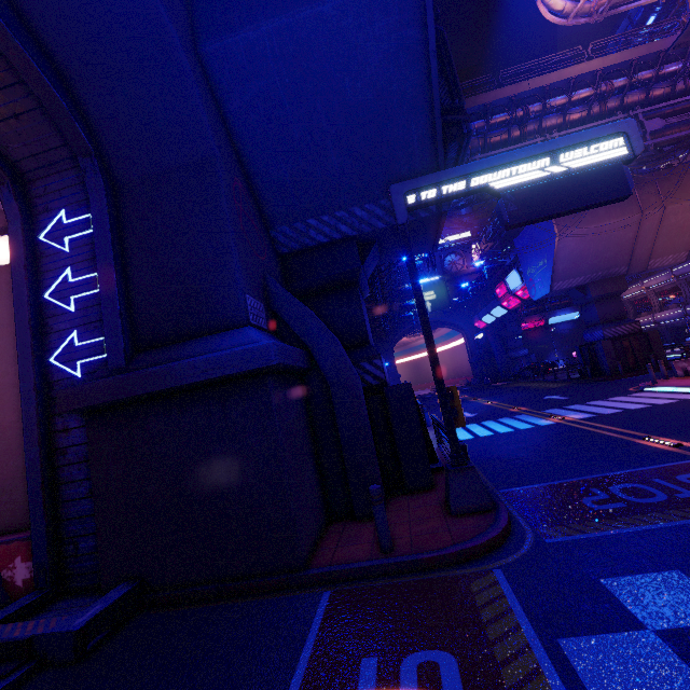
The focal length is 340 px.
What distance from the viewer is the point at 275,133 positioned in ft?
27.8

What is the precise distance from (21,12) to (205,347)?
22.6ft

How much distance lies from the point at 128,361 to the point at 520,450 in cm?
1145

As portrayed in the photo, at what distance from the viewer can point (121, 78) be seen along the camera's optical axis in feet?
22.9

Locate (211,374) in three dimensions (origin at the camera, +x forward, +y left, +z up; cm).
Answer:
(617, 238, -53)

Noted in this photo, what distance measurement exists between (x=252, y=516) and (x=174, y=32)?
9191 millimetres

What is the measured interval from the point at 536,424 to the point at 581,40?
99548 millimetres

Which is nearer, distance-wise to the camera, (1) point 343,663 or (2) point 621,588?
(1) point 343,663

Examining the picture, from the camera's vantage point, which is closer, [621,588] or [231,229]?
[621,588]

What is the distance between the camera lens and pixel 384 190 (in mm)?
9359

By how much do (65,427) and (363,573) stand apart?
6694mm

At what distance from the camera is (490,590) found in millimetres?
4645

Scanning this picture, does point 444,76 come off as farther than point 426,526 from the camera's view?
Yes

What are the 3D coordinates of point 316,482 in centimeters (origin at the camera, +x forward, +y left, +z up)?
(762, 63, -303)

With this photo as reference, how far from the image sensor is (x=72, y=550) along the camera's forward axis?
22.7 feet

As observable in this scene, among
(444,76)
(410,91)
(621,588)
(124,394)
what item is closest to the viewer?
(621,588)

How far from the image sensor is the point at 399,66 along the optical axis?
7762 millimetres

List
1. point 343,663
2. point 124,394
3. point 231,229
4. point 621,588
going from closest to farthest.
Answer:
point 343,663 → point 621,588 → point 124,394 → point 231,229

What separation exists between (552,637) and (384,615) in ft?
6.48

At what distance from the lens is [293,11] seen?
23.6 ft

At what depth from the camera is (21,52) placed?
6.25m

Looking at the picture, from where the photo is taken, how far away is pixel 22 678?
15.5ft

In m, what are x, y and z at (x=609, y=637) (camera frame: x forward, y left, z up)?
(3.53, -2.70, -2.99)
